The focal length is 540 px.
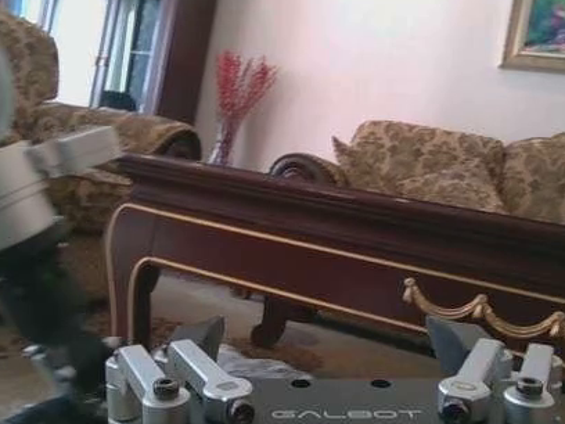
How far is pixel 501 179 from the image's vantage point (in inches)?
97.84

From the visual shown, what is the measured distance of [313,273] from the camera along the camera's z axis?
92.9 centimetres

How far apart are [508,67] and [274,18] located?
1415mm

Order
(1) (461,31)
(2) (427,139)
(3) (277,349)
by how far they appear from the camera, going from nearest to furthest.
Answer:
(3) (277,349)
(2) (427,139)
(1) (461,31)

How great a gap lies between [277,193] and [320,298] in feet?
0.634

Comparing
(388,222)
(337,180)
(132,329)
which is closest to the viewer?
(388,222)

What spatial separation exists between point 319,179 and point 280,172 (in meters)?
0.167

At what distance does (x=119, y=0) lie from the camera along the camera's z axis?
333.5 cm

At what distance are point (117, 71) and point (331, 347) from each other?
7.598 ft

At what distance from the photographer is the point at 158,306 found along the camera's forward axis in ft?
6.441

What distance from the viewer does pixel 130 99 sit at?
3334 mm

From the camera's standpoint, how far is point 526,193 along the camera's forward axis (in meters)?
2.414

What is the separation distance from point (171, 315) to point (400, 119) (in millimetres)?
1745

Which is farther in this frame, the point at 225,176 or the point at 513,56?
the point at 513,56

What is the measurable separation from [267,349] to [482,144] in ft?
4.899

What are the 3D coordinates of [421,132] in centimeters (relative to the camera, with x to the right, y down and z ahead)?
(68.6, -39.3, 265.5)

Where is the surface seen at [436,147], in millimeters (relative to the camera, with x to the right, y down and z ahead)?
(744, -311, 2593)

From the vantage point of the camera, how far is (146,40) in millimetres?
3290

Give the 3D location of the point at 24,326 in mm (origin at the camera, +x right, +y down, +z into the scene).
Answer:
(-164, 72, 349)

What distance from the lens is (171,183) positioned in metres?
1.041

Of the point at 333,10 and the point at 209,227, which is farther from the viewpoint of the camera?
the point at 333,10

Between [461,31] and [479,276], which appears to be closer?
[479,276]

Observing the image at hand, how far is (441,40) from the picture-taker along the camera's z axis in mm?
2918
